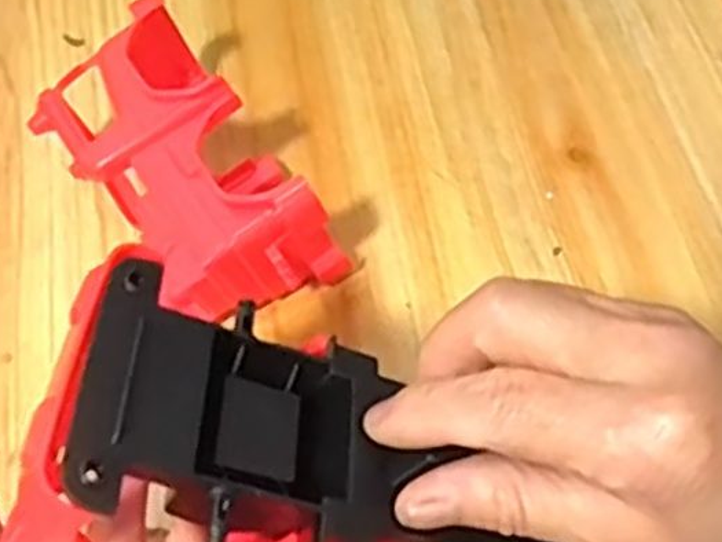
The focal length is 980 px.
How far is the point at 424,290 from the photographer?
472 mm

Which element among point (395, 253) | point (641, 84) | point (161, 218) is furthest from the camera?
point (641, 84)

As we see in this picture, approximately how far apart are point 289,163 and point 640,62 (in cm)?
20.6

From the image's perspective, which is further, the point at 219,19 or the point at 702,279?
the point at 219,19

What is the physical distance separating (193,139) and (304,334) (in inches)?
4.11

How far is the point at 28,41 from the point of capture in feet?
1.87

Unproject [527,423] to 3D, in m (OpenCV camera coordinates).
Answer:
(0.040, 0.037, 0.237)

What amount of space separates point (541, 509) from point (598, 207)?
269mm

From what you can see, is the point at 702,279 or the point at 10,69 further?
the point at 10,69

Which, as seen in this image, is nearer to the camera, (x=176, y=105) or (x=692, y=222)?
(x=176, y=105)

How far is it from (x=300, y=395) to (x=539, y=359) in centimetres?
7.3

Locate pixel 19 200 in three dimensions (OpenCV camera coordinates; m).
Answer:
(-0.176, -0.037, 0.510)

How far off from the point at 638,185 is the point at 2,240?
32.6 centimetres

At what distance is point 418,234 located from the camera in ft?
1.60

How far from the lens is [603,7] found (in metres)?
0.57

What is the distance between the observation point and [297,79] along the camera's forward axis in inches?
21.53

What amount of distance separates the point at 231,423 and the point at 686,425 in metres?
0.12

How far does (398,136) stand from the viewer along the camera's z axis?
1.711 feet

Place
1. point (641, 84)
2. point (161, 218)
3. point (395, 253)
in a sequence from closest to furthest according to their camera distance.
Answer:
1. point (161, 218)
2. point (395, 253)
3. point (641, 84)

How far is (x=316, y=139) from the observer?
52.3 cm

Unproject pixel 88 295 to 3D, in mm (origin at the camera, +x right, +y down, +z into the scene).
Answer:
(-73, 6, 265)

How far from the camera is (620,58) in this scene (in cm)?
54.7

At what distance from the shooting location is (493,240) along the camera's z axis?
487 millimetres
